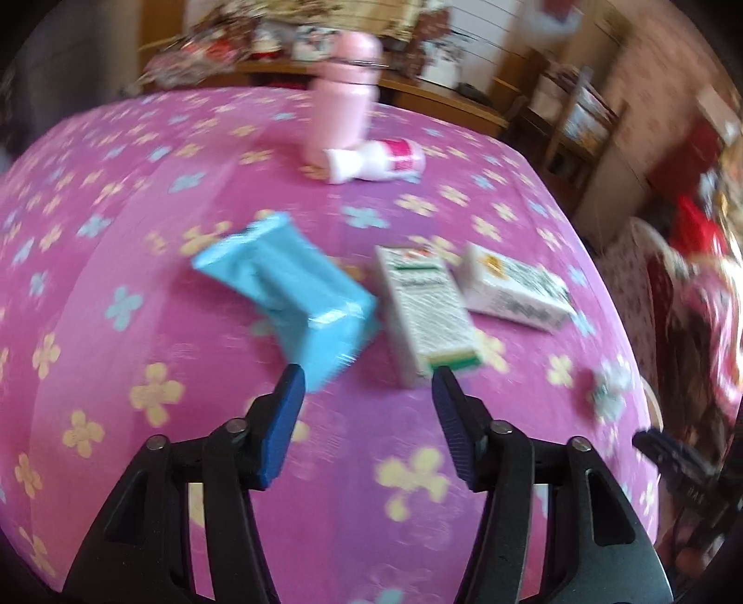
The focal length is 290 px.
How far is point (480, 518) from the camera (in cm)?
13.5
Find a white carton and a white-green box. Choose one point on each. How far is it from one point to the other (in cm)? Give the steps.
White carton: pixel (516, 291), depth ≈ 20.5 cm
White-green box: pixel (425, 316), depth ≈ 18.3 cm
Offset in the image plane ≈ 8.2 cm
Depth offset = 20.5 - 18.3 = 2.2 cm
Total distance = sqrt(offset in the image plane^2 + depth offset^2) = sqrt(8.2^2 + 2.2^2) = 8.5 cm
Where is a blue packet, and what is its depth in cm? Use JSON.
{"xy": [293, 293], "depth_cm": 16.7}
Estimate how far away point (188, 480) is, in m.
0.061
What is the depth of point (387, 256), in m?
0.206
